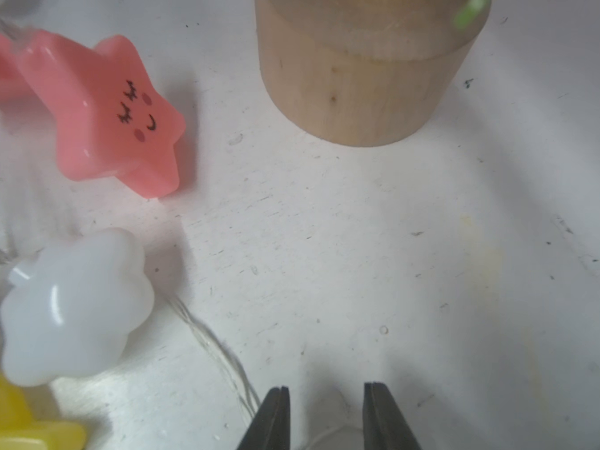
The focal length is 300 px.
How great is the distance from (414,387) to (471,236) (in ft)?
0.25

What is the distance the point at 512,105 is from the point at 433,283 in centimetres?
12.6

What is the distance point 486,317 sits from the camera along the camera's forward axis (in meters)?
0.14

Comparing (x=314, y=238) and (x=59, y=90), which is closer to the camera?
(x=59, y=90)

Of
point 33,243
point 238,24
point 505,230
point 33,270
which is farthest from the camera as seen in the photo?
point 238,24

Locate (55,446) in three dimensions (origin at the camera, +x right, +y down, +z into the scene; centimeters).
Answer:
(-8.1, 6.8, 9.5)

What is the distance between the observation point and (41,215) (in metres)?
0.13

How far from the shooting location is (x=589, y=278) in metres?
0.15

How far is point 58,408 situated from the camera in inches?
4.25

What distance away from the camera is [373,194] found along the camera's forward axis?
0.16 meters

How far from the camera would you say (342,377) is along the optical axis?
12.5cm

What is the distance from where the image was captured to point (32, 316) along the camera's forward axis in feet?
0.31

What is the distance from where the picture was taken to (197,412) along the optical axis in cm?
11.5

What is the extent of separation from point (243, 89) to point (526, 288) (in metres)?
0.18

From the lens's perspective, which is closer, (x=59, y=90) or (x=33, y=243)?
(x=59, y=90)

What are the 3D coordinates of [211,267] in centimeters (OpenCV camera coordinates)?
(-4.0, 1.8, 13.3)

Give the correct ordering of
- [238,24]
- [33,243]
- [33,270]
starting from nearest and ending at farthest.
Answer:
[33,270] → [33,243] → [238,24]

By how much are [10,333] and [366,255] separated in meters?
0.14

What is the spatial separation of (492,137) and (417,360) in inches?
5.08

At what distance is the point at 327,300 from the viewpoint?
0.14 meters

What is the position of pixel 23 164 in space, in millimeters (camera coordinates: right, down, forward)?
(-131, -27, 137)

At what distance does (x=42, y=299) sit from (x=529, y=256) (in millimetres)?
209

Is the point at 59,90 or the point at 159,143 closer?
the point at 59,90
